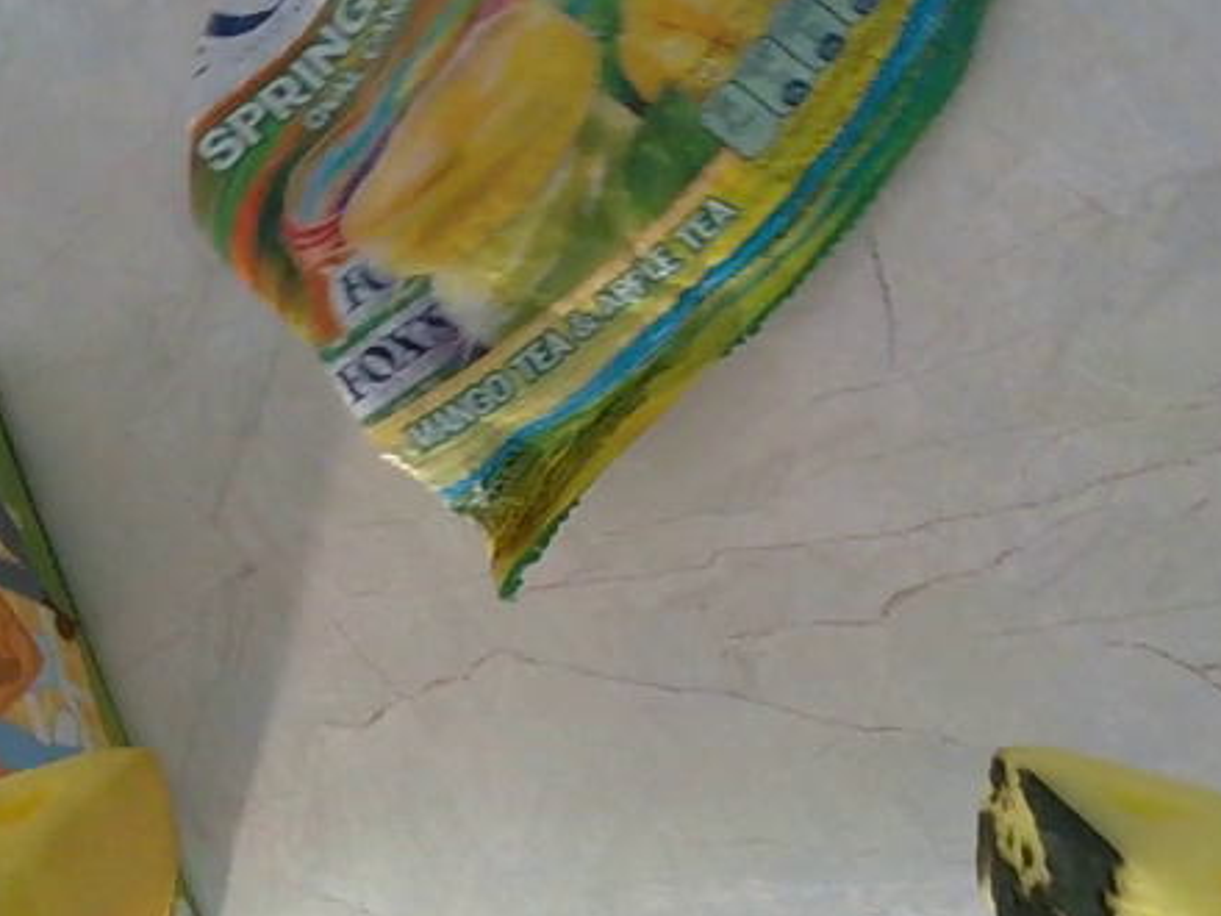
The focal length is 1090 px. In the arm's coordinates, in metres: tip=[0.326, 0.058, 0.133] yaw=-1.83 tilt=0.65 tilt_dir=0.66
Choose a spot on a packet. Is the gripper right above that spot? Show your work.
Packet: pixel (553, 84)
Where the gripper would land: (918, 537)
Error right in the image ≈ -0.048 m
Error up in the image ≈ 0.078 m
Image right, in the arm's axes = (cos(yaw), sin(yaw)) = (cos(-1.83), sin(-1.83)) = (-0.256, -0.967)
Image up, in the arm's axes = (-sin(yaw), cos(yaw)) = (0.967, -0.256)
Move = error right · image right + error up · image up = -0.048 · (-0.256, -0.967) + 0.078 · (0.967, -0.256) = (0.088, 0.026) m
Target = tip + move = (0.326, 0.058) + (0.088, 0.026) = (0.414, 0.084) m
Distance to move = √(0.088² + 0.026²) = 0.092 m
Lined up (within 0.02 m)? 0.092 ≥ 0.02, so no
